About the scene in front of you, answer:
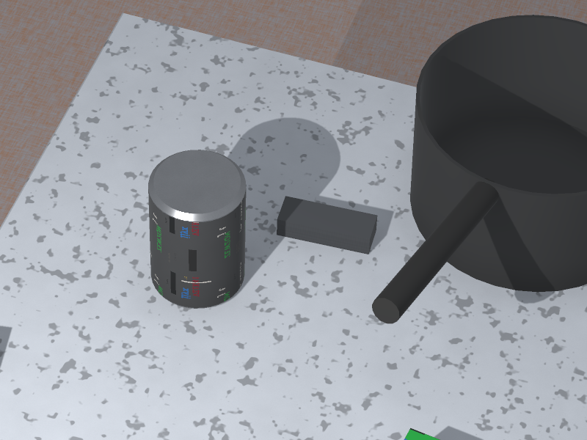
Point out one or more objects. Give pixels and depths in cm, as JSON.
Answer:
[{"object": "can", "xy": [197, 228], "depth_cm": 169.7}]

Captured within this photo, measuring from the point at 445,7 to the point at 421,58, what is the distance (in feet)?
0.38

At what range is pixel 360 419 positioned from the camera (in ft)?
5.59

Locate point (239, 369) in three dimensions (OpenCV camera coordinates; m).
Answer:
(-0.041, 0.115, 1.733)

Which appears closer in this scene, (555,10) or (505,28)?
(505,28)

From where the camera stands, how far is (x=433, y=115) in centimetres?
185.7

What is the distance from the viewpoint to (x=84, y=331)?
1.75m

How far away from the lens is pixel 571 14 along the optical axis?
3.35 m

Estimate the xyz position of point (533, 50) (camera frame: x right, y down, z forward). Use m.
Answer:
(0.197, -0.139, 1.862)

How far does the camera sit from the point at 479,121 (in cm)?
191.1

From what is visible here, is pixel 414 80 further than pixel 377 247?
Yes

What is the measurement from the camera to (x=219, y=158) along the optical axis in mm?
1729

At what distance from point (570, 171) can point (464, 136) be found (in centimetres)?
9.4

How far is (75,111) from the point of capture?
1.91 meters

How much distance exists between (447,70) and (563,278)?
19.6 centimetres

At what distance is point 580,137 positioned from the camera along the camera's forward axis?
1.90 m

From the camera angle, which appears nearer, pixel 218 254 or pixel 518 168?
pixel 218 254

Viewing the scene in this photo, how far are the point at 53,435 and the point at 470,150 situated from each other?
1.447 feet
